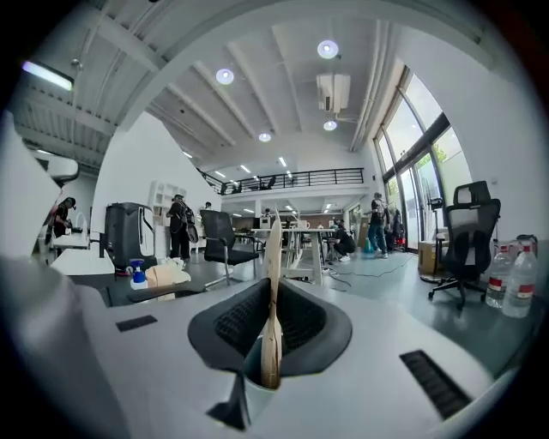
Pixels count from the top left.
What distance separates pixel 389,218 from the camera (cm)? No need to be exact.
Looks like 302 cm.
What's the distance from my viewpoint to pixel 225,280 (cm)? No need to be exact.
I'd estimate 165 cm.
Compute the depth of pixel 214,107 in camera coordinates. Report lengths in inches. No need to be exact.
Close to 176 in.
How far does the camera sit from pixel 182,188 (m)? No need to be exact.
Its depth is about 3.24 m.
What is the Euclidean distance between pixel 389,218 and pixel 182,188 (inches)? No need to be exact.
239 in
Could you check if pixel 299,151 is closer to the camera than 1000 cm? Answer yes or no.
Yes.
